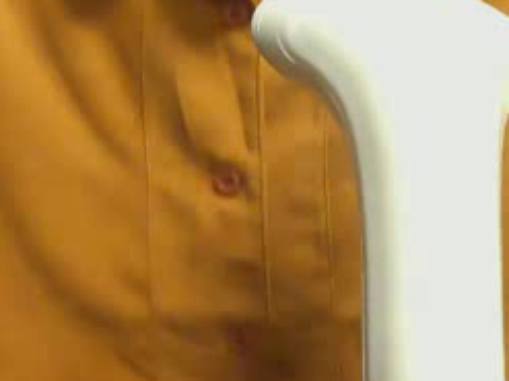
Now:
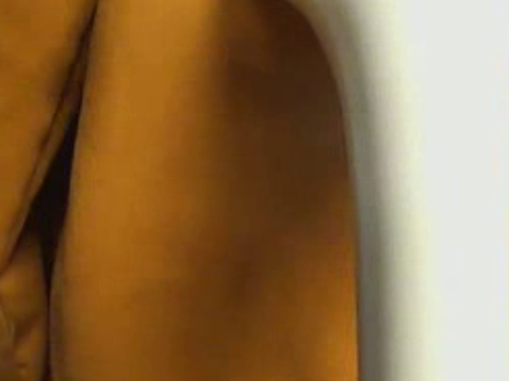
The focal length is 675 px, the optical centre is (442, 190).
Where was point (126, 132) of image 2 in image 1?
out of view
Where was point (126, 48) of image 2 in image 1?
out of view
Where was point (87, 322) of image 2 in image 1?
out of view
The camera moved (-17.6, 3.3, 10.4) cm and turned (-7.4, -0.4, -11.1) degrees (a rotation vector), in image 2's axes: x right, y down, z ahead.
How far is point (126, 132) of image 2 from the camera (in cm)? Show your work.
Same point in image 1: out of view, so can't triangulate
Depth by eye ~ 21.7 cm
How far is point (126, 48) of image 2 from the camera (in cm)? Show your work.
Same point in image 1: out of view, so can't triangulate
Depth by eye ~ 20.9 cm
